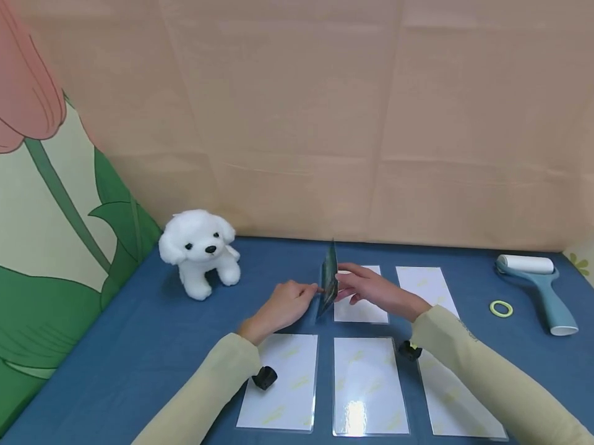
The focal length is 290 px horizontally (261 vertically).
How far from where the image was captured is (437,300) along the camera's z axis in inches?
22.66

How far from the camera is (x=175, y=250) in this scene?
523 millimetres

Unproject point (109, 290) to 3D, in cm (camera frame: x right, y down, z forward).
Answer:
(-36.1, 14.6, 61.9)

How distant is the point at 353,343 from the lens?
0.524 metres

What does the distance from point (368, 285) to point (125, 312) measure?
18.32 inches

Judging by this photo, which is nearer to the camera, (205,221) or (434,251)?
(205,221)

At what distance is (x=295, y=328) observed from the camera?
0.541 m

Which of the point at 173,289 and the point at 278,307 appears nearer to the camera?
the point at 278,307

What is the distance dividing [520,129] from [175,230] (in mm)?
619

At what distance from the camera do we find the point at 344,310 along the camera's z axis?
573 millimetres

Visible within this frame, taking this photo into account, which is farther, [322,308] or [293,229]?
[293,229]

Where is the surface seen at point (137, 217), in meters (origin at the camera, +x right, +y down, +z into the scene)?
(-0.344, -0.012, 0.688)

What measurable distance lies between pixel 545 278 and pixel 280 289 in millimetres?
549

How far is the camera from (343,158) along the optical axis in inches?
21.34

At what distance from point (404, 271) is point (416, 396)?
0.284 meters

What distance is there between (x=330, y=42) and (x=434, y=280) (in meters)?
0.542

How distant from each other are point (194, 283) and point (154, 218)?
0.753 feet

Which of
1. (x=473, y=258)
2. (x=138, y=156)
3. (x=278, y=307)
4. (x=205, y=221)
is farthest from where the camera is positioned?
(x=473, y=258)

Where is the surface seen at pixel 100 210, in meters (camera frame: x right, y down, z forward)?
(-0.352, -0.024, 0.579)

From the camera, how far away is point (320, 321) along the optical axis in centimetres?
55.0

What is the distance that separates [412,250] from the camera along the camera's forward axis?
697 millimetres

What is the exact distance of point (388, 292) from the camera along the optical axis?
1.424ft

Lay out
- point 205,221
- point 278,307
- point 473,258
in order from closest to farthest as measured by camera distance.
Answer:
1. point 278,307
2. point 205,221
3. point 473,258
